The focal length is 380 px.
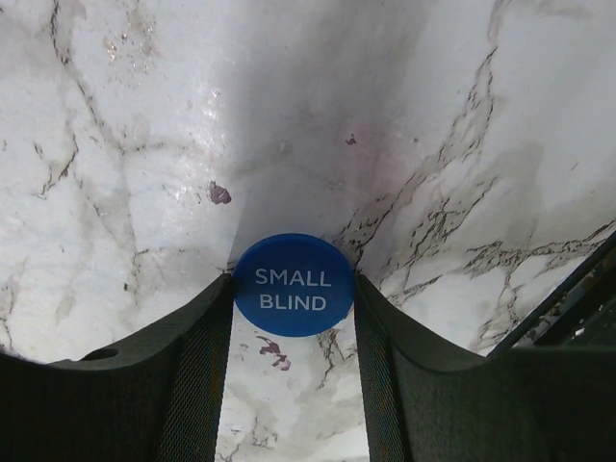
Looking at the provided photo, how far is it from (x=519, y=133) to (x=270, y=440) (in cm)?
19.6

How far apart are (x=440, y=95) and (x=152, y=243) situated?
0.114 metres

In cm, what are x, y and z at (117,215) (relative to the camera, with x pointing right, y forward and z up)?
(-7.1, 13.8, 0.8)

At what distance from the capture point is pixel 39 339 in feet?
0.561

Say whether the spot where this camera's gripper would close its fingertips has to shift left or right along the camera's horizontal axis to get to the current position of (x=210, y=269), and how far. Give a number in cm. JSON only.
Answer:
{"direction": "left", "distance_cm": 3.4}

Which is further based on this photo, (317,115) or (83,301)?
(83,301)

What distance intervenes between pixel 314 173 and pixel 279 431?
15.2 centimetres

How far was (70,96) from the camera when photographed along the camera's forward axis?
0.116 m

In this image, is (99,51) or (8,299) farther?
(8,299)

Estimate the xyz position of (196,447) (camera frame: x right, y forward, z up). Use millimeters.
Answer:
(-28, 93, -53)

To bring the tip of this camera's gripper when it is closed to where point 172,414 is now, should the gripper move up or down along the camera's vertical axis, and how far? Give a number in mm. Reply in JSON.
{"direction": "down", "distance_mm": 18}

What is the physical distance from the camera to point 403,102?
11.7cm

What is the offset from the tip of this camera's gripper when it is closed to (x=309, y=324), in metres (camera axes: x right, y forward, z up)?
(0.006, 0.006, -0.018)

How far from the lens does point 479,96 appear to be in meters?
0.116

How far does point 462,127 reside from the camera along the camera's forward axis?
0.121 metres

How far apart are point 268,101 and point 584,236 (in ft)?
0.418

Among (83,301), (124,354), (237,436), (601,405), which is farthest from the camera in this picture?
(237,436)

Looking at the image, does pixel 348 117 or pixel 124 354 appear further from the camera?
pixel 348 117

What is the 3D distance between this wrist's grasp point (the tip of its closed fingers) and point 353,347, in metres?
0.049

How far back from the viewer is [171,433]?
3.00 inches

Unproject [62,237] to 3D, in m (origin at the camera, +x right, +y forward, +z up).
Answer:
(-0.095, 0.143, -0.001)

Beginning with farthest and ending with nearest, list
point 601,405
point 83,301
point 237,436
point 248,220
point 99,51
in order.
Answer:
1. point 237,436
2. point 83,301
3. point 248,220
4. point 99,51
5. point 601,405

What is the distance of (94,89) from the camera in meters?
0.115

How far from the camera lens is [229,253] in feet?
0.480

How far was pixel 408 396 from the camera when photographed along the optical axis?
0.063 meters

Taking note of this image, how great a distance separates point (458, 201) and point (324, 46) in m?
0.070

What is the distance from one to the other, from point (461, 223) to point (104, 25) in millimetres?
132
